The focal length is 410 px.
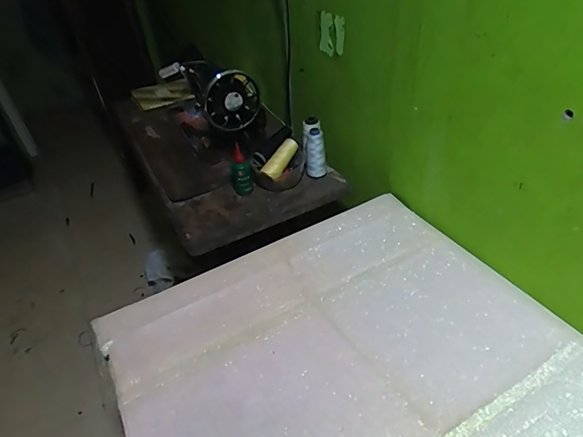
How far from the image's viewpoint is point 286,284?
708 mm

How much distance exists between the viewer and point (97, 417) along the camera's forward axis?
130.3cm

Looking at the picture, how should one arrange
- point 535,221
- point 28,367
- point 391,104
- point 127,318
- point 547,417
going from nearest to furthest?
1. point 547,417
2. point 535,221
3. point 127,318
4. point 391,104
5. point 28,367

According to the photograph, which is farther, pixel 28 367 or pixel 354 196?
pixel 28 367

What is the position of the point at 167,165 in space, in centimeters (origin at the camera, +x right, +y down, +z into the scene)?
(-29.1, -12.4, 97.0)

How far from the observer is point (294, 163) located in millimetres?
939

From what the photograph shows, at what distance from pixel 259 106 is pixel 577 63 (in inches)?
24.32

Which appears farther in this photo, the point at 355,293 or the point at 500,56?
the point at 355,293

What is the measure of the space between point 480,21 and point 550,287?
402 mm

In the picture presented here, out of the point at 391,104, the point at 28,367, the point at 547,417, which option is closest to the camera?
the point at 547,417

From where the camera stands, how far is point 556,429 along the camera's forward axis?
49.4 centimetres

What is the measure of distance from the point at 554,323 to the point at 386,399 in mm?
275

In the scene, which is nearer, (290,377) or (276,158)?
(290,377)

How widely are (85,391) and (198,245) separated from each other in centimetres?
87.6

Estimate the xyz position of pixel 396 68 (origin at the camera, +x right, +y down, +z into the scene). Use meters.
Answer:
(0.181, -0.260, 0.712)

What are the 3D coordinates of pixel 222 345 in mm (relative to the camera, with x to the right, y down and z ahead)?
(-105, 193, 628)

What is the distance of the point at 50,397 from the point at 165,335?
1.006 meters

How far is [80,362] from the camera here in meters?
1.444

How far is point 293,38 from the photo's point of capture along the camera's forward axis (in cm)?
91.8

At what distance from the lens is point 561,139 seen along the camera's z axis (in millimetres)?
510

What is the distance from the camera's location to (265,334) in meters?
0.636

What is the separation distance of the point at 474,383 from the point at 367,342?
15.0 centimetres

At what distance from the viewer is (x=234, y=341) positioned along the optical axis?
635 millimetres
